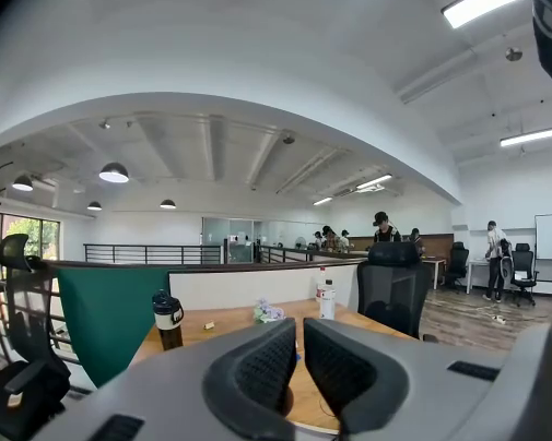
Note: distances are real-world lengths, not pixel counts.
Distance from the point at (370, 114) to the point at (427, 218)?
3.63 m
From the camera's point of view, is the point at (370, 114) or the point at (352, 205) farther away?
The point at (352, 205)
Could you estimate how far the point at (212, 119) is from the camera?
2.91 m
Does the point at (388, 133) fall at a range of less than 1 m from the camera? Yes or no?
No
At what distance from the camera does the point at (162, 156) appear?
4.01 m
